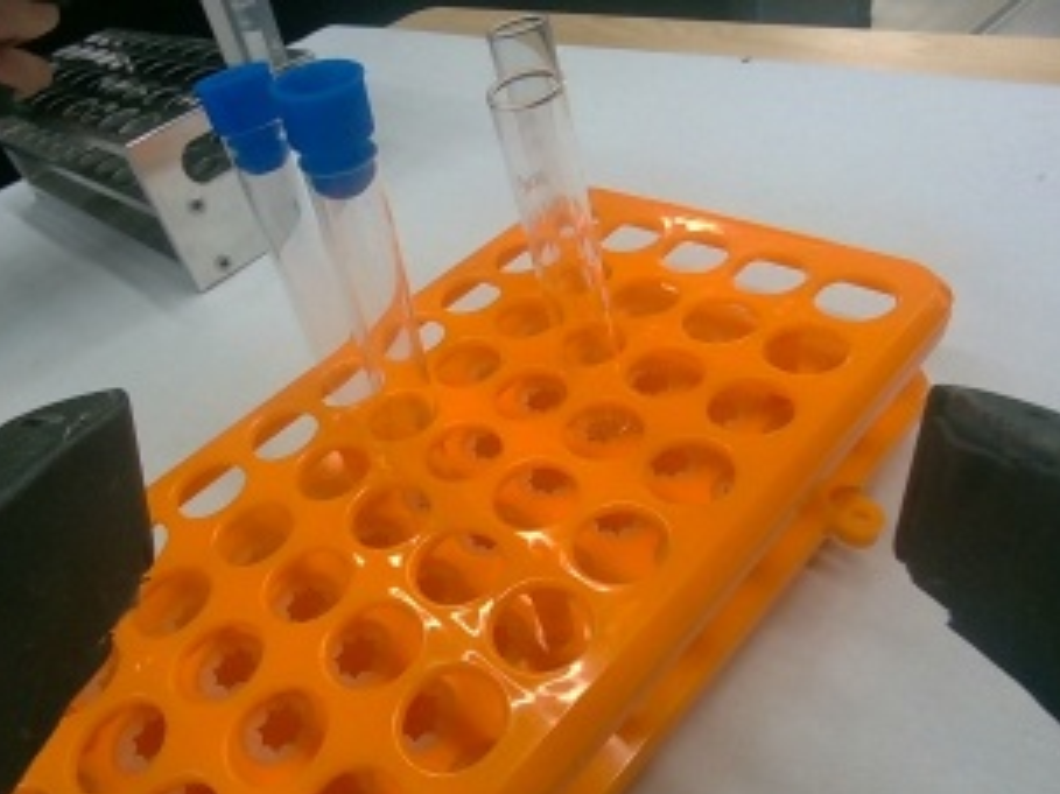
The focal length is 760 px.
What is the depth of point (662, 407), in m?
0.170
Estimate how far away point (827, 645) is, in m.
0.175
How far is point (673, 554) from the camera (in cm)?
14.1
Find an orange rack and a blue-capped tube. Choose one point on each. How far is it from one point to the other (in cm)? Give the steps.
Orange rack: pixel (477, 564), depth: about 15.5 cm
Blue-capped tube: pixel (236, 96), depth: about 15.5 cm
Offset in the image plane: about 10.8 cm
Depth offset = 15.5 - 15.5 = 0.0 cm
Total distance = sqrt(offset in the image plane^2 + depth offset^2) = sqrt(10.8^2 + 0.0^2) = 10.8 cm
